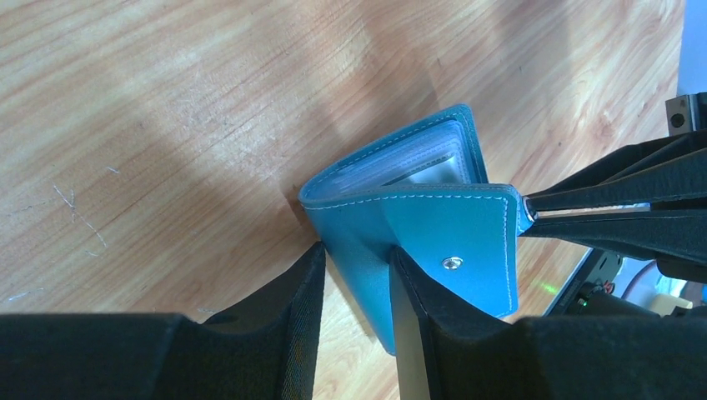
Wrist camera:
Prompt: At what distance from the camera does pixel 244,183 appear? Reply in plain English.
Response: The distance from the camera to pixel 244,183 is 12.8 cm.

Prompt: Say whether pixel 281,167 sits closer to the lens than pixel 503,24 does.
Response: Yes.

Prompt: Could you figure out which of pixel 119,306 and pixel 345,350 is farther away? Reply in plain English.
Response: Measured from the camera, the farther of pixel 119,306 and pixel 345,350 is pixel 345,350.

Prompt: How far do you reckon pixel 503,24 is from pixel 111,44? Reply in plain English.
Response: Measured point to point, pixel 503,24 and pixel 111,44 are 17.7 cm apart.

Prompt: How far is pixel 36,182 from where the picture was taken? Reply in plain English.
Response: The camera is separated from pixel 36,182 by 9.3 cm.

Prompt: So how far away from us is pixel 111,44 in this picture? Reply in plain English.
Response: Looking through the camera, pixel 111,44 is about 9.5 cm away.

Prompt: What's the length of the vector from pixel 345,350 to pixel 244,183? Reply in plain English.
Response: The distance separating pixel 345,350 and pixel 244,183 is roughly 10.4 cm.

